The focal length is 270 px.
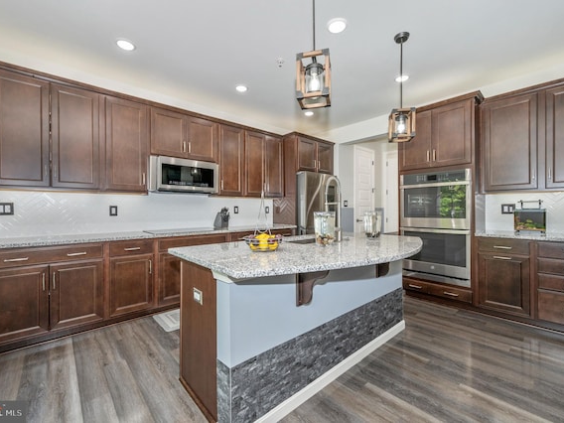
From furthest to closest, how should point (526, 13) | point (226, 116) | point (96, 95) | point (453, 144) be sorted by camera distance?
point (226, 116)
point (453, 144)
point (96, 95)
point (526, 13)

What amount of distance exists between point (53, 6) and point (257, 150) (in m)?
2.73

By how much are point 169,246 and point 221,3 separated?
2.39 metres

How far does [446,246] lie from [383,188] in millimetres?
2866

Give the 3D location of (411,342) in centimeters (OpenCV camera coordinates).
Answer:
(116, 117, 248)

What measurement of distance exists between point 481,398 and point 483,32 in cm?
285

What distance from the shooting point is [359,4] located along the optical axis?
6.73ft

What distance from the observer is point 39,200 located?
276 centimetres

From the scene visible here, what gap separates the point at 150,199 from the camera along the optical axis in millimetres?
3511

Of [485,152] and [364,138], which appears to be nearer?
[485,152]

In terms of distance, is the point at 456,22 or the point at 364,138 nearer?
the point at 456,22

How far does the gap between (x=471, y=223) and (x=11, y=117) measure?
15.7 feet

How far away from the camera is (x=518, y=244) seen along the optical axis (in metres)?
2.91

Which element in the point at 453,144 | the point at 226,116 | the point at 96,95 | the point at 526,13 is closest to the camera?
the point at 526,13

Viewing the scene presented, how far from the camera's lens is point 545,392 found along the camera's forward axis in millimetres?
1821

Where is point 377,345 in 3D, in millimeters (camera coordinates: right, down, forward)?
(822, 1153, 2375)

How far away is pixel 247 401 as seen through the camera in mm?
1428

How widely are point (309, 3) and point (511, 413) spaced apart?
2.98 metres

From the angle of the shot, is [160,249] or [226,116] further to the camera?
[226,116]

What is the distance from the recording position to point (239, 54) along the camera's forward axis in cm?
271

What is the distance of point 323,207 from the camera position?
15.4 ft

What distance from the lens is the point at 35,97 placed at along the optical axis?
249 cm

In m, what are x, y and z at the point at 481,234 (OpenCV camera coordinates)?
(2.25, 0.26, 3.15)
